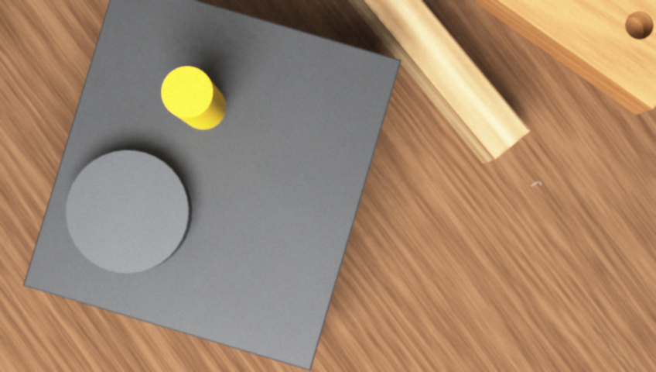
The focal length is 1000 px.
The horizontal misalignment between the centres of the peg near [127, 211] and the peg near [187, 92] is 4.1 cm.
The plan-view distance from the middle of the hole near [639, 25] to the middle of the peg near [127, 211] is 19.1 cm.
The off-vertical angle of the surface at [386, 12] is 90 degrees.
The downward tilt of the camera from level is 88 degrees.
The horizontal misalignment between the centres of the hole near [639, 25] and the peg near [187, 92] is 16.0 cm.
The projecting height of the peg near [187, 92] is 3.7 cm.
